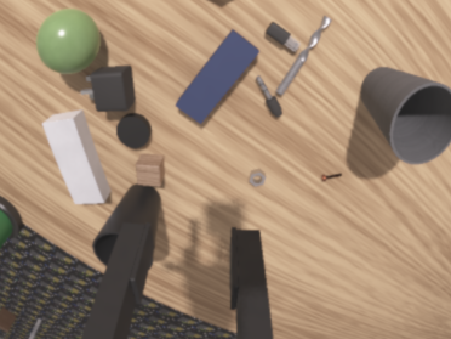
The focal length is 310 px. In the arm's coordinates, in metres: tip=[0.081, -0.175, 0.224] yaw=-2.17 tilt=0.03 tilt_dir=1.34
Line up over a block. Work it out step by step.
Block: at (217, 75)
Where the gripper would land: (215, 85)
Error right in the picture ≈ 0.001 m
Error up in the picture ≈ 0.011 m
Picture right, in the arm's axes = (cos(yaw), sin(yaw)) = (cos(-2.17), sin(-2.17)) = (-0.564, -0.826)
Picture up, in the arm's axes = (-sin(yaw), cos(yaw)) = (0.826, -0.564)
Move = error right × picture right + error up × picture up = 0.001 × (-0.564, -0.826) + 0.011 × (0.826, -0.564) = (0.009, -0.007) m
Goal = tip + move = (0.081, -0.175) + (0.009, -0.007) = (0.090, -0.182) m
Length of the move = √(0.009² + (-0.007)²) = 0.011 m
Lined up before the move (within 0.02 m)? 0.011 < 0.02, so yes
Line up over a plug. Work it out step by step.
Plug: at (270, 99)
Where the gripper would land: (215, 85)
Error right in the picture ≈ 0.062 m
Error up in the picture ≈ -0.016 m
Picture right, in the arm's axes = (cos(yaw), sin(yaw)) = (cos(-2.17), sin(-2.17)) = (-0.564, -0.826)
Picture up, in the arm's axes = (-sin(yaw), cos(yaw)) = (0.826, -0.564)
Move = error right × picture right + error up × picture up = 0.062 × (-0.564, -0.826) + (-0.016) × (0.826, -0.564) = (-0.048, -0.042) m
Goal = tip + move = (0.081, -0.175) + (-0.048, -0.042) = (0.033, -0.217) m
Length of the move = √((-0.048)² + (-0.042)²) = 0.064 m
Lined up before the move (within 0.02 m)? 0.064 ≥ 0.02, so no
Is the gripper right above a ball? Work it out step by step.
Ball: at (68, 41)
Where the gripper would land: (215, 85)
Error right in the picture ≈ -0.141 m
Error up in the picture ≈ 0.055 m
Picture right, in the arm's axes = (cos(yaw), sin(yaw)) = (cos(-2.17), sin(-2.17)) = (-0.564, -0.826)
Picture up, in the arm's axes = (-sin(yaw), cos(yaw)) = (0.826, -0.564)
Move = error right × picture right + error up × picture up = -0.141 × (-0.564, -0.826) + 0.055 × (0.826, -0.564) = (0.125, 0.085) m
Goal = tip + move = (0.081, -0.175) + (0.125, 0.085) = (0.206, -0.090) m
Length of the move = √(0.125² + 0.085²) = 0.151 m
Lined up (within 0.02 m)? 0.151 ≥ 0.02, so no
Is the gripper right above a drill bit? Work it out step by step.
Drill bit: at (302, 57)
Where the gripper would land: (215, 85)
Error right in the picture ≈ 0.093 m
Error up in the picture ≈ 0.033 m
Picture right, in the arm's axes = (cos(yaw), sin(yaw)) = (cos(-2.17), sin(-2.17)) = (-0.564, -0.826)
Picture up, in the arm's axes = (-sin(yaw), cos(yaw)) = (0.826, -0.564)
Move = error right × picture right + error up × picture up = 0.093 × (-0.564, -0.826) + 0.033 × (0.826, -0.564) = (-0.025, -0.095) m
Goal = tip + move = (0.081, -0.175) + (-0.025, -0.095) = (0.056, -0.270) m
Length of the move = √((-0.025)² + (-0.095)²) = 0.098 m
Lined up (within 0.02 m)? 0.098 ≥ 0.02, so no
